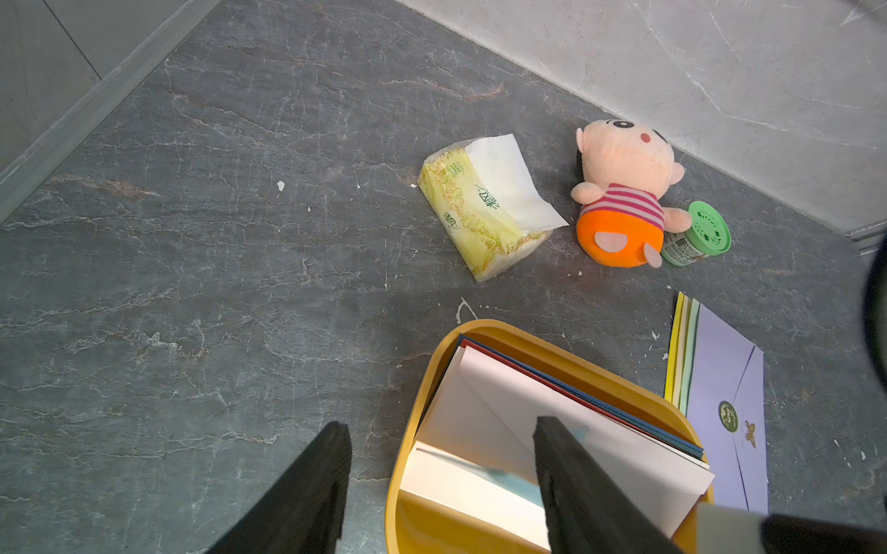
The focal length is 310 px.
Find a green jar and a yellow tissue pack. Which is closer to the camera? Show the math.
Green jar: at (701, 235), depth ≈ 37.9 cm
Yellow tissue pack: at (484, 206), depth ≈ 30.1 cm
Depths: 30.1 < 37.9
Answer: yellow tissue pack
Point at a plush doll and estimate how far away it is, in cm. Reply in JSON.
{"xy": [619, 191], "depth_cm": 34.2}
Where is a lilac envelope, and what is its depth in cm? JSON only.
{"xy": [719, 374], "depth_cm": 36.9}
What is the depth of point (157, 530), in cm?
19.4
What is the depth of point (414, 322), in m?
0.287
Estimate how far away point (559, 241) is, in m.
0.375
